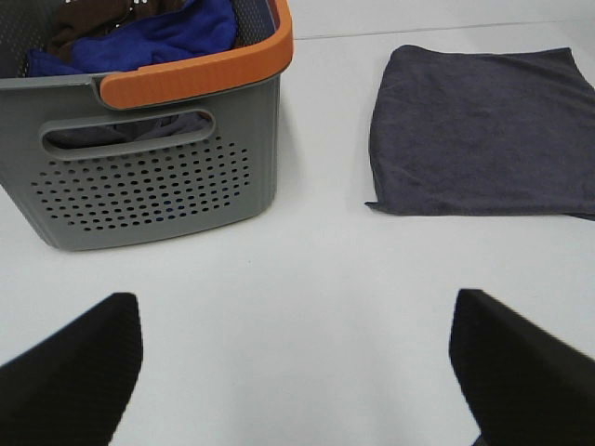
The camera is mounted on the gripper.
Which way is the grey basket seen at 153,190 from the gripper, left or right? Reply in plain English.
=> Left, no doubt.
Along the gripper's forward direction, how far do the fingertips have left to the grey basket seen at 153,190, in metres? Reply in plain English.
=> Roughly 0.268 metres ahead of the tips.
